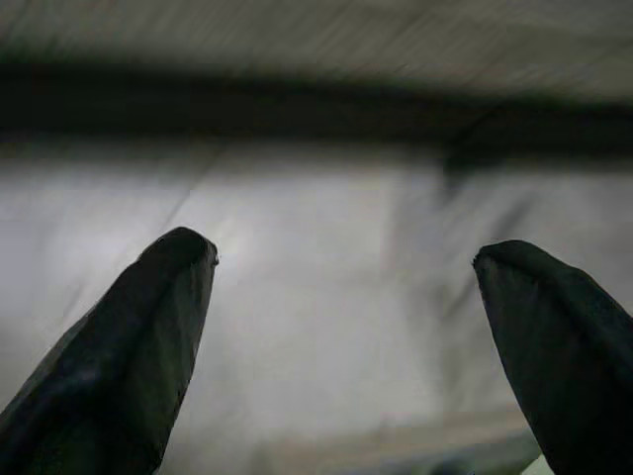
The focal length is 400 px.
1. does pixel column 617, row 232 sit further than 0.5 meters away from the lens
Write 1 for yes and 0 for no.
1
2. Give the depth of pixel column 211, row 27 relative to the camera. Give it in meters. Tell me briefly.
Pixel column 211, row 27 sits 0.418 meters from the camera.
3. How far away does pixel column 425, row 114 sit from the point where this was shot? Give it in meters. Answer in a sentence.
The z-distance from the camera to pixel column 425, row 114 is 0.733 meters.
4. Now determine: pixel column 616, row 330 or pixel column 308, row 164, which is farther from the camera? Answer in a sentence.
Looking at pixel column 616, row 330 and pixel column 308, row 164, the one further back is pixel column 308, row 164.
